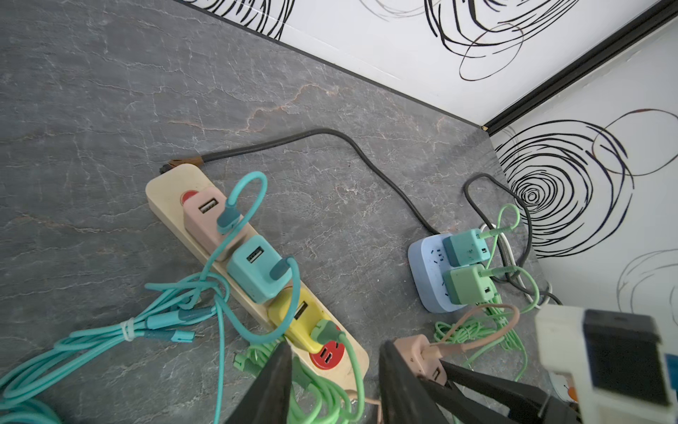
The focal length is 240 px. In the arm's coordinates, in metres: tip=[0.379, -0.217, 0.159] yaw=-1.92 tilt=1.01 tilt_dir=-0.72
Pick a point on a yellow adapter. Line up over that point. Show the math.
Yellow adapter: at (309, 314)
Going straight down, the gripper lands at: (252, 340)
Offset right in the image ~ 0.019 m
Offset up in the image ~ 0.017 m
Image right, in the arm's axes = (cos(yaw), sin(yaw)) = (cos(-1.92), sin(-1.92)) = (-0.342, -0.940)
Image up, in the arm's axes = (-sin(yaw), cos(yaw)) = (0.940, -0.342)
Move = offset right * image right + offset up * image up = 0.019 * (-0.342, -0.940) + 0.017 * (0.940, -0.342) = (0.009, -0.024) m
Target = tip + move = (0.379, -0.217) + (0.009, -0.024) = (0.388, -0.241) m
Distance to move = sqrt(0.009**2 + (-0.024)**2) = 0.026 m
Already lined up (within 0.02 m)? 0.026 >= 0.02, so no
